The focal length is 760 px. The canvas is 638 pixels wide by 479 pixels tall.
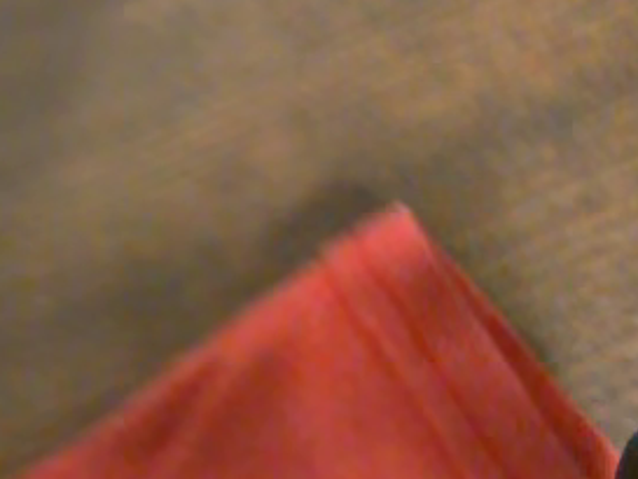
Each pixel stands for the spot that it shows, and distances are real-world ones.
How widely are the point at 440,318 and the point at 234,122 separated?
0.047m

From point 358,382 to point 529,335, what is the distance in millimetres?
26

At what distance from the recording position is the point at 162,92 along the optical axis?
0.427ft

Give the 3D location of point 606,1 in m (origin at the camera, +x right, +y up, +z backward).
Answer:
(0.047, 0.039, -0.125)

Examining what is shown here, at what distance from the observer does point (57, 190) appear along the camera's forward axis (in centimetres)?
12.9

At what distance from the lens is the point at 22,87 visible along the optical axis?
13.3cm

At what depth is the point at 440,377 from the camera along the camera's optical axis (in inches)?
4.52

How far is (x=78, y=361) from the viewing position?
0.123 meters

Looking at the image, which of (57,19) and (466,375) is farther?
(57,19)

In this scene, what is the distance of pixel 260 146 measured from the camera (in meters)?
0.126

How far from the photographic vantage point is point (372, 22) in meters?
0.129

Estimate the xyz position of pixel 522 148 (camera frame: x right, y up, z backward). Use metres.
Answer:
(0.032, 0.015, -0.122)

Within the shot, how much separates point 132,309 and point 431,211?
0.167ft

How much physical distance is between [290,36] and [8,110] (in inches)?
2.09

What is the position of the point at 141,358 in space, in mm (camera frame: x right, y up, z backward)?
(-29, -19, -122)

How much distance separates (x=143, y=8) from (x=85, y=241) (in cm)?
4.4

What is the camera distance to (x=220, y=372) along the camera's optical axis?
0.119 metres

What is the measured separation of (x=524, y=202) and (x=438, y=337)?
1.00 inches

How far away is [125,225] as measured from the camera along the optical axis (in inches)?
4.98
